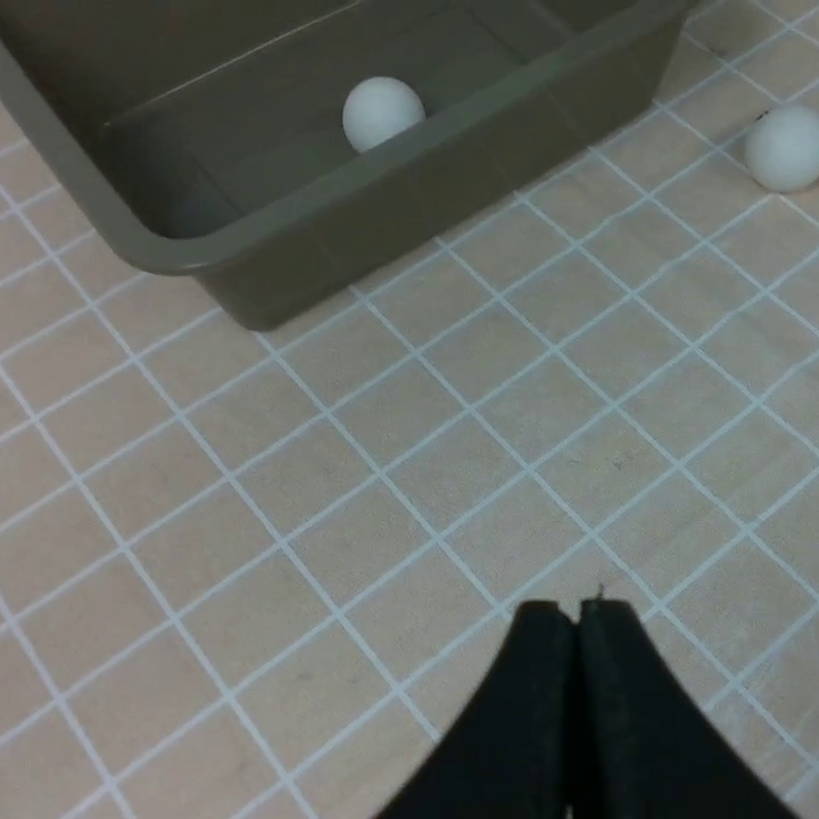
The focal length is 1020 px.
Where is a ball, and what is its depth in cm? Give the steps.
Pixel: (788, 140)
Edges: (774, 108), (801, 189)
Span in the image = √((801 - 774)² + (189 - 108)²) = 85 px
Physical span ≈ 4.0 cm
Distance = focal length × physical span / span in the image = 1020 × 4.0 / 85 = 48.0 cm
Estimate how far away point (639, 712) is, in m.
0.088
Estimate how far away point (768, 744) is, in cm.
36.4
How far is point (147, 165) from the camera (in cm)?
51.3
